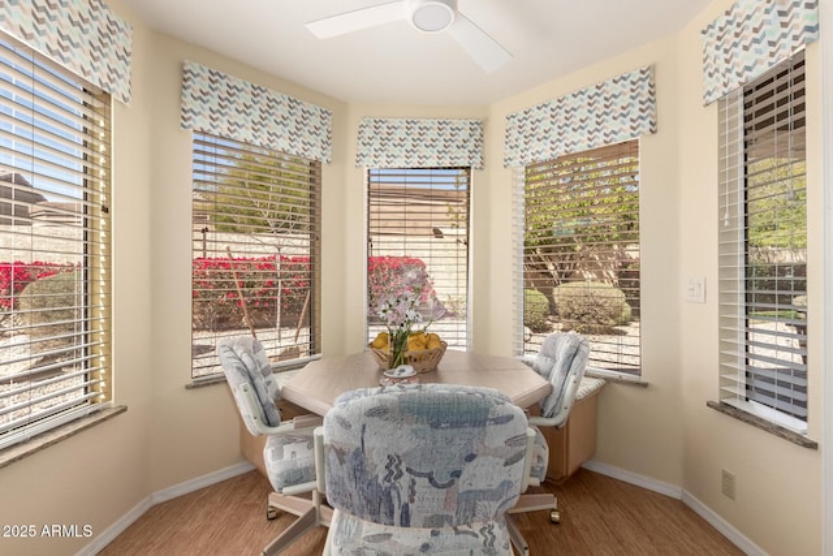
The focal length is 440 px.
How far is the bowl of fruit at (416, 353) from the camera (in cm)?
211.1
